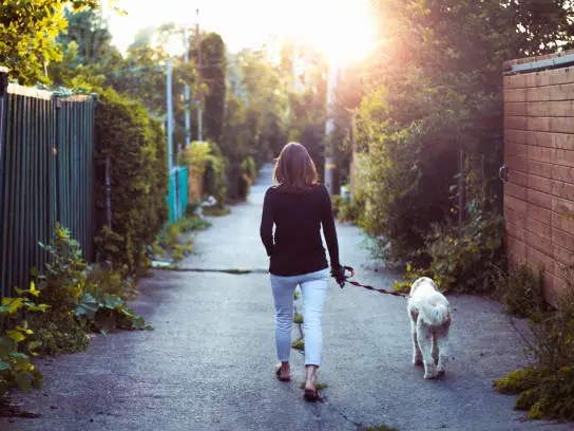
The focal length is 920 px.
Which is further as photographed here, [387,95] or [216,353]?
[387,95]

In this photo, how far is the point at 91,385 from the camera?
262 inches

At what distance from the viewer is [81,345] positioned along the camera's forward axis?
26.0 ft

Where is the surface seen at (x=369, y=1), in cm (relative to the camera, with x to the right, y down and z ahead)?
(124, -321, 1375)

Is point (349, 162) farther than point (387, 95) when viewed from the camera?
Yes

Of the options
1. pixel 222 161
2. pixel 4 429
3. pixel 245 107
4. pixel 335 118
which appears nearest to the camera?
pixel 4 429

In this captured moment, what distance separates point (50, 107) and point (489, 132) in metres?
5.38

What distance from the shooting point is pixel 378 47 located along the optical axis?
1405cm

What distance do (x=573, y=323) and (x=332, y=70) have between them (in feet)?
85.2

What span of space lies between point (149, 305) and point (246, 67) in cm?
5333

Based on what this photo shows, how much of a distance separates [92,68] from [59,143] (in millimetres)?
10253

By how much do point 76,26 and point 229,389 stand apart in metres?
18.5

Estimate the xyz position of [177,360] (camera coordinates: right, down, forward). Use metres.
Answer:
(-0.91, 1.21, 7.68)

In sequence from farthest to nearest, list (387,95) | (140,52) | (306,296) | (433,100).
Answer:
1. (140,52)
2. (387,95)
3. (433,100)
4. (306,296)

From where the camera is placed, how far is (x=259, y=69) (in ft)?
207

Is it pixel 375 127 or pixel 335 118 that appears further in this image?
pixel 335 118

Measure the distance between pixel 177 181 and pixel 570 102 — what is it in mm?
16996

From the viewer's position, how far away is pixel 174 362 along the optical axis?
24.9 ft

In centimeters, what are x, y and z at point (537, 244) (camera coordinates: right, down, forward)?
(264, 31, 963)

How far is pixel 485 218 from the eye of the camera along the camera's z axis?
11649 millimetres

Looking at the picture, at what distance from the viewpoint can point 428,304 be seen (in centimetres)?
682

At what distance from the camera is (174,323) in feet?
31.6

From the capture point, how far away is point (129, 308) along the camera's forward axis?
9592mm
